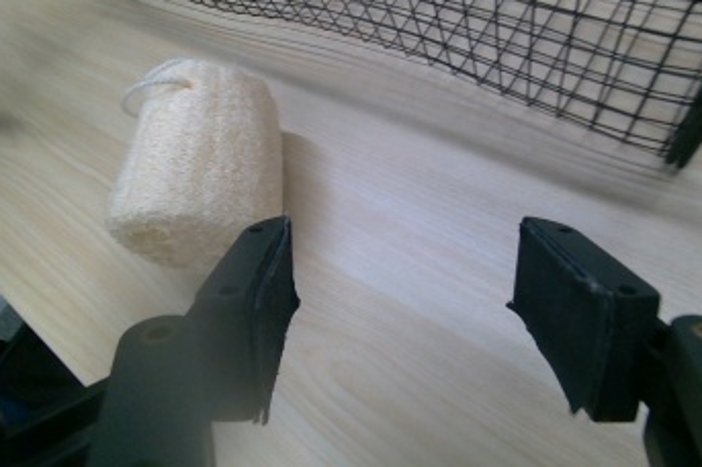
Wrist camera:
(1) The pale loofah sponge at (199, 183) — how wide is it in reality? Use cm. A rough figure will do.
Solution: Approximately 6 centimeters
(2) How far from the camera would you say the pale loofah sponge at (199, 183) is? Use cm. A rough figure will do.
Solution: Approximately 16 centimeters
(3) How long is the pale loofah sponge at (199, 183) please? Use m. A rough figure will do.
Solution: Approximately 0.08 meters
